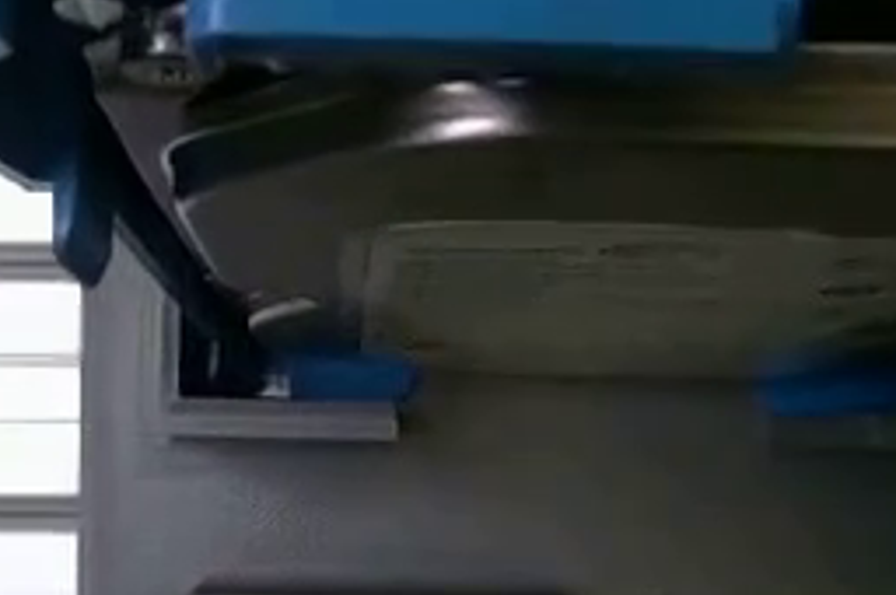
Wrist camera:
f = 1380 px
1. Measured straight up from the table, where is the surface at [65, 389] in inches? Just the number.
0
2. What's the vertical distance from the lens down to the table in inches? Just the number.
8
